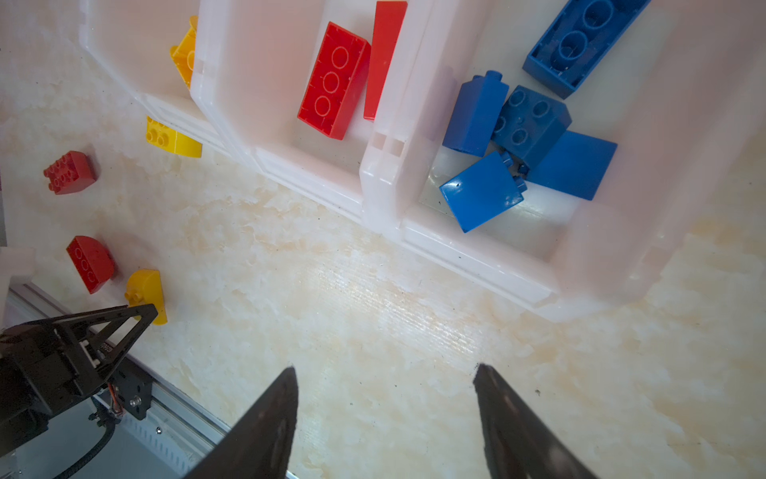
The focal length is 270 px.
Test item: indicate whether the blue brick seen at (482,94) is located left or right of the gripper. right
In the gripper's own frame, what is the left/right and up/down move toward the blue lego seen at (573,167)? 111 mm right, 47 mm up
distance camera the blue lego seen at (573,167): 157 mm
